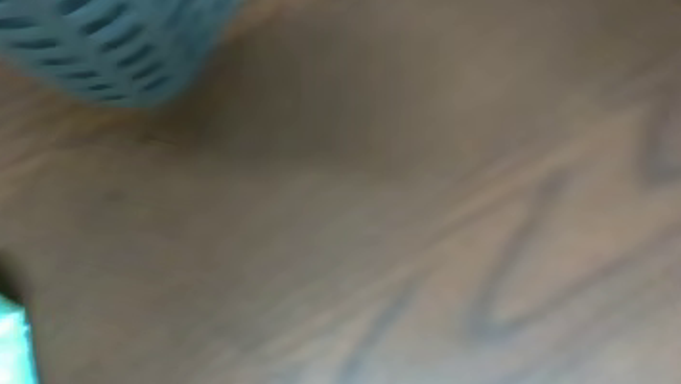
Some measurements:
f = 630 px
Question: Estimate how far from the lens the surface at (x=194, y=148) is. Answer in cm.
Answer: 37.2

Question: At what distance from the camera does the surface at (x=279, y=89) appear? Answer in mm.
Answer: 381

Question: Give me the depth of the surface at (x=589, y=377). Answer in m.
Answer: 0.354

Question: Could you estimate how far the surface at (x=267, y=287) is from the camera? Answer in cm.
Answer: 35.7

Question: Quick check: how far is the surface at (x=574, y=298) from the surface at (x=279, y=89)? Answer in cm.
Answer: 21.2

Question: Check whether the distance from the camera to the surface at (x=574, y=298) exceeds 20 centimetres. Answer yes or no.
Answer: Yes

